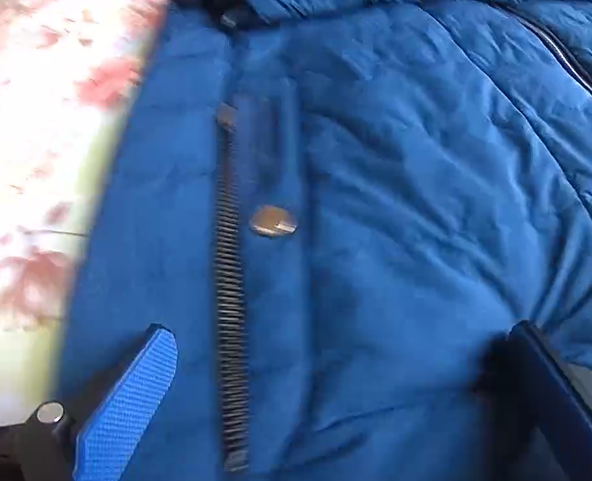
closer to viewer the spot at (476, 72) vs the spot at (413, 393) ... spot at (413, 393)
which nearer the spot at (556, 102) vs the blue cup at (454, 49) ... Not found
